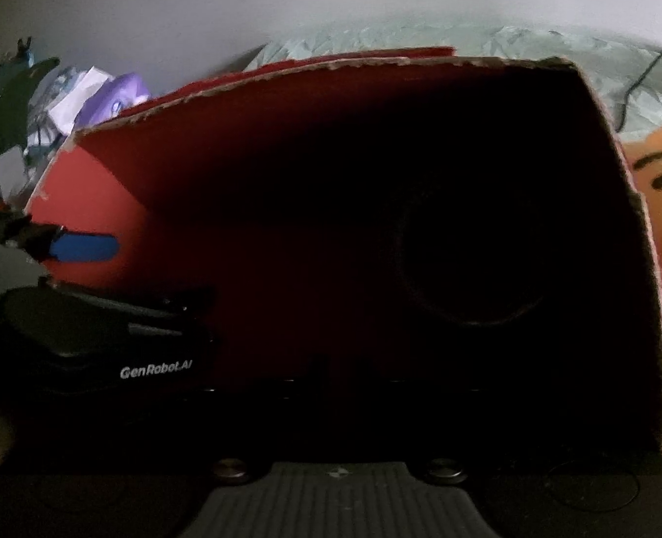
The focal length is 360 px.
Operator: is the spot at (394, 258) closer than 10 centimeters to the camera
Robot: No
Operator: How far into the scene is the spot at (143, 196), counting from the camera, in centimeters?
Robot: 25.8
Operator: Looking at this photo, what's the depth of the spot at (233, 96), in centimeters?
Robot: 15.9
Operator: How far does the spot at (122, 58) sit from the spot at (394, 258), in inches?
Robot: 29.2
